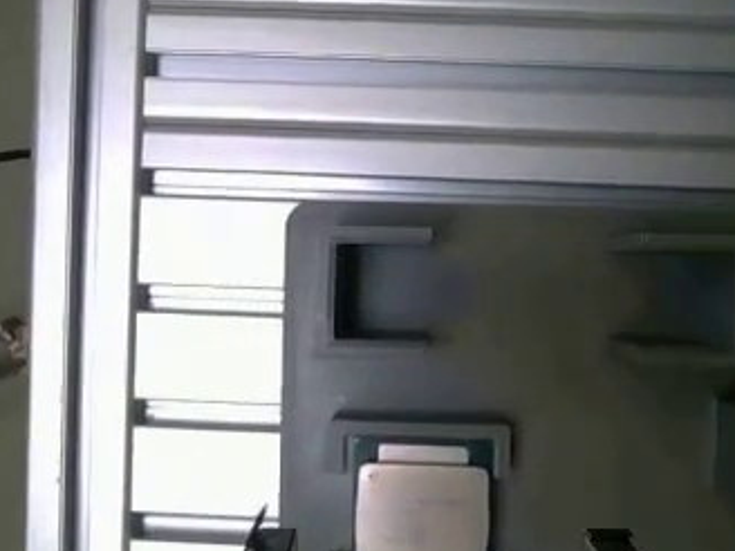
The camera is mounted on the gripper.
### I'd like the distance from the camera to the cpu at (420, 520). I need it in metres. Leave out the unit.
0.281

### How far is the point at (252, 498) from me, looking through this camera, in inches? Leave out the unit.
12.0

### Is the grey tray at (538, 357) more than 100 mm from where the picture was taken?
yes

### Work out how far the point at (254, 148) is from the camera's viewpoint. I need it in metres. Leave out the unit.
0.302

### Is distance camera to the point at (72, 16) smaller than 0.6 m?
yes

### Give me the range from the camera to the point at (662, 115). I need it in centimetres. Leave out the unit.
29.7

